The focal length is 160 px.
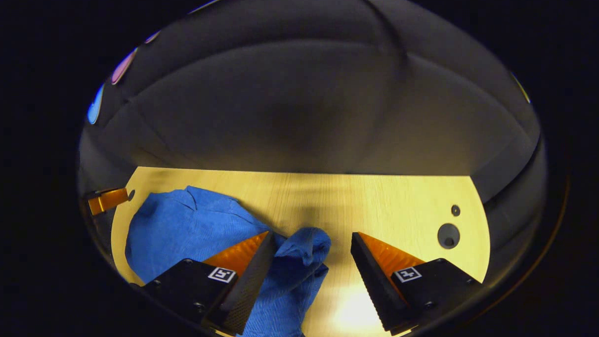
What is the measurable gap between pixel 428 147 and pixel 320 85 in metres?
0.178

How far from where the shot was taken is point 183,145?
0.220 m

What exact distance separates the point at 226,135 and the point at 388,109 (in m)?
0.203

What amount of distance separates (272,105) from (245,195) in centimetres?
18.5

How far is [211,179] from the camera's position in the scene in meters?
0.300

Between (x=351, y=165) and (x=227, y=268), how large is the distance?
0.228 metres

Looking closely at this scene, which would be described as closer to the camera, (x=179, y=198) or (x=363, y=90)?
(x=363, y=90)

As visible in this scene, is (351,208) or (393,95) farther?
(351,208)

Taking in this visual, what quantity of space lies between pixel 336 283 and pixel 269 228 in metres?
0.131

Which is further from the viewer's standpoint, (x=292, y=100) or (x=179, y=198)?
(x=179, y=198)

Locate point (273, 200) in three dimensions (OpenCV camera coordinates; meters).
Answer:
(-0.044, 0.060, 0.252)

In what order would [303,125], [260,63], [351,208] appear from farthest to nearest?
[351,208] > [303,125] > [260,63]

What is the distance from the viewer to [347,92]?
0.404ft

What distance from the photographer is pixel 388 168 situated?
0.784ft

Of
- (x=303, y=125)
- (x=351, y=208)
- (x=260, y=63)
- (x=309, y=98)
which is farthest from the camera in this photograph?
(x=351, y=208)

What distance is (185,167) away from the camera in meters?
0.315

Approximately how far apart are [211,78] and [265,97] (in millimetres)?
63

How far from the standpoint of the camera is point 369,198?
234 mm

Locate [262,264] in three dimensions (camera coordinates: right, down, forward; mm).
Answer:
(-30, 83, 99)

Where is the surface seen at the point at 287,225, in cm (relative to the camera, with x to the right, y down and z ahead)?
(-1.9, 9.6, 22.2)

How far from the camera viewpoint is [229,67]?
0.103 metres

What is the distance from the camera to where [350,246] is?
186 millimetres

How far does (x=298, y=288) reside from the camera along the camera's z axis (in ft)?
0.445
